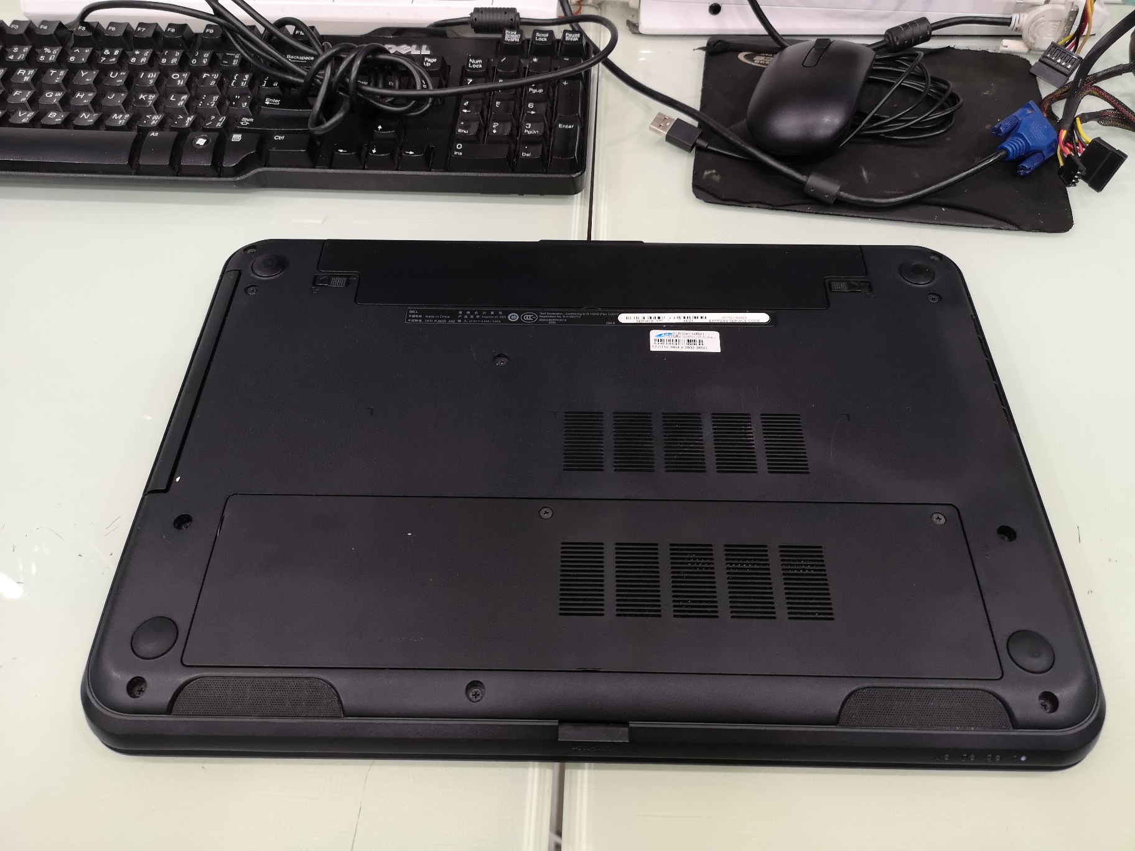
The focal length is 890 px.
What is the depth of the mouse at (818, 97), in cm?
53.0
